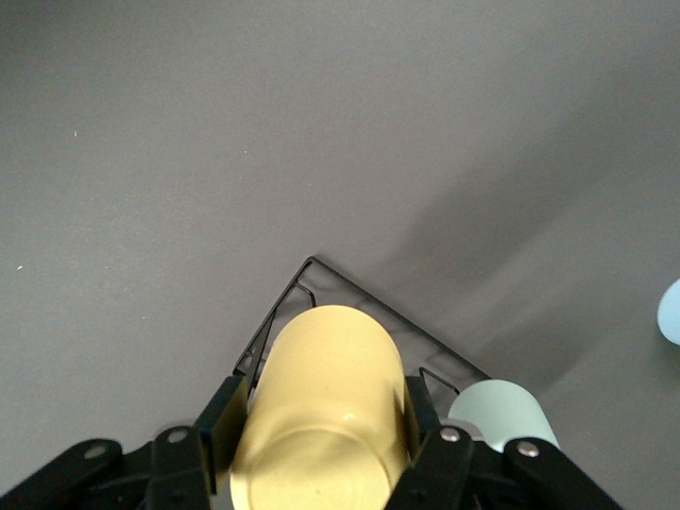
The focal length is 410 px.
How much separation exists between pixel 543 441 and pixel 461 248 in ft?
0.893

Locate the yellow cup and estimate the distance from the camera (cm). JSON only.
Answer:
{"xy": [320, 409], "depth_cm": 12.1}

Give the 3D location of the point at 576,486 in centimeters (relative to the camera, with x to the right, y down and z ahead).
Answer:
(5.2, 5.2, 9.1)

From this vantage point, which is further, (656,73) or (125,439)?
(125,439)

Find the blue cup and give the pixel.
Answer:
(669,311)

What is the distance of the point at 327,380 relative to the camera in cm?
13.6

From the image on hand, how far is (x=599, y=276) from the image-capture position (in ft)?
1.240

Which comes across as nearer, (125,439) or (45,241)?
(45,241)

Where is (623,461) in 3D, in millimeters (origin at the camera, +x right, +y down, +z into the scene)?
(293, 215, 426)

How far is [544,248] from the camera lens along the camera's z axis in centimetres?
37.0

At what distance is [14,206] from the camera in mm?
344

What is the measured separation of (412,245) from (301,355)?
226 millimetres

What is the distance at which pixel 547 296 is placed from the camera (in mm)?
381

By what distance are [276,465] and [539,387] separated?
1.182ft

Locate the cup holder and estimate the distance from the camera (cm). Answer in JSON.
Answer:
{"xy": [320, 277], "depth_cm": 36.8}

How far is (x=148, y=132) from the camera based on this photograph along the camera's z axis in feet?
1.095

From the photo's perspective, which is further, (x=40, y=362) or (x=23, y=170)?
(x=40, y=362)

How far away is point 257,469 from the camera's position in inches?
4.75

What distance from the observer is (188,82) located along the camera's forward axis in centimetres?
32.6

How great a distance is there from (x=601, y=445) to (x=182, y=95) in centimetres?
52.2
